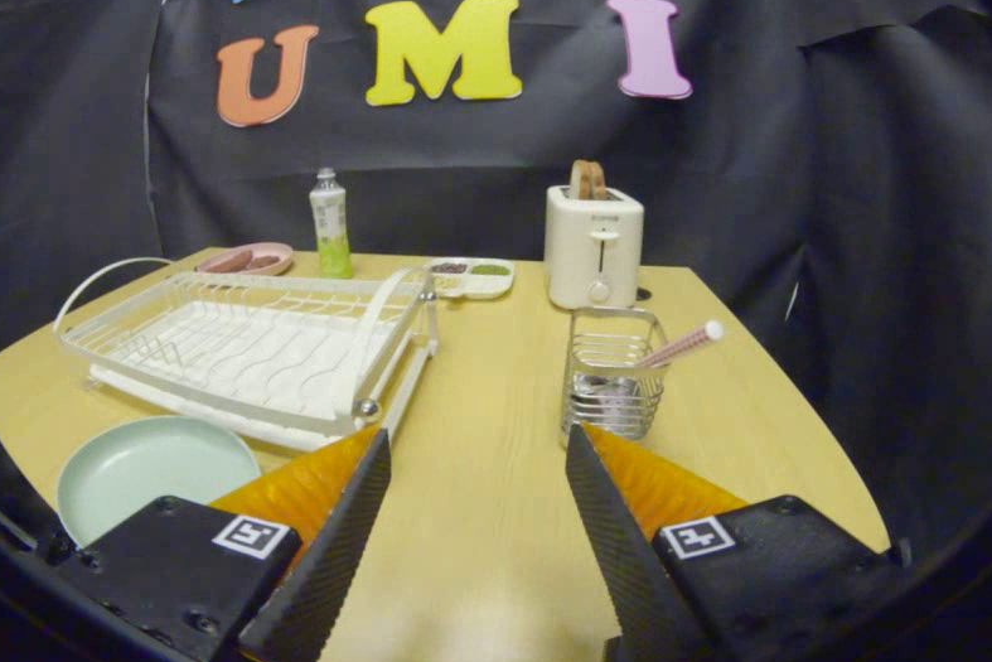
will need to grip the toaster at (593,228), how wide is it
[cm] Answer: about 12.7 cm
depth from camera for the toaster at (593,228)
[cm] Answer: about 49.6 cm
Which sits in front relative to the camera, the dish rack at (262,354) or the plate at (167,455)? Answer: the plate
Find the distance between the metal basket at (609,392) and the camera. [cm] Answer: about 27.1 cm
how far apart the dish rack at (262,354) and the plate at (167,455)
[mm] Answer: about 187 mm
